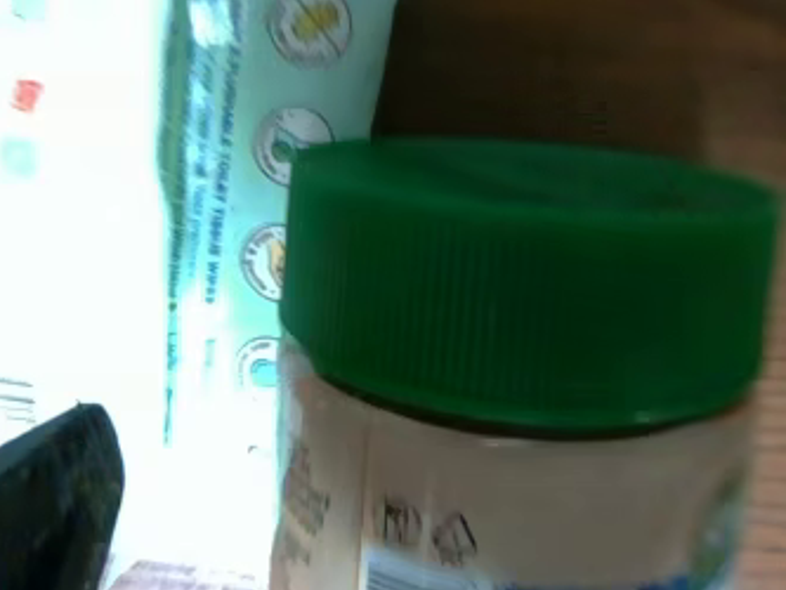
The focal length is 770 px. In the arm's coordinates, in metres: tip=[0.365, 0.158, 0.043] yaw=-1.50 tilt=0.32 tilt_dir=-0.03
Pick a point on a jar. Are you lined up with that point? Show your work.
Jar: at (527, 291)
Spot straight below the gripper: (489, 470)
Error right in the picture ~ 0.004 m
Error up in the picture ~ 0.026 m
Picture right, in the arm's axes = (cos(yaw), sin(yaw)) = (cos(-1.50), sin(-1.50)) = (0.071, -0.997)
Picture up, in the arm's axes = (-sin(yaw), cos(yaw)) = (0.997, 0.071)
Move = error right * picture right + error up * picture up = 0.004 * (0.071, -0.997) + 0.026 * (0.997, 0.071) = (0.026, -0.002) m
New position = tip + move = (0.365, 0.158) + (0.026, -0.002) = (0.391, 0.156) m
Length of the move = sqrt(0.026**2 + (-0.002)**2) = 0.026 m
Lined up (within 0.02 m)? 0.026 >= 0.02, so no
